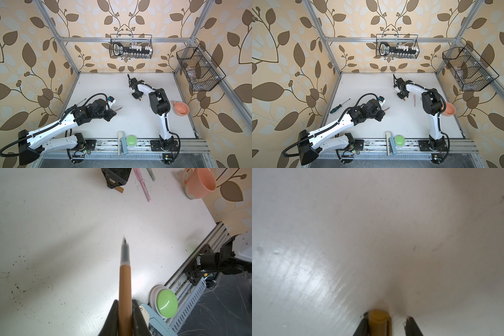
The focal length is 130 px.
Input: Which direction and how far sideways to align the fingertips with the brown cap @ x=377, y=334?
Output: Left 0.5 cm.
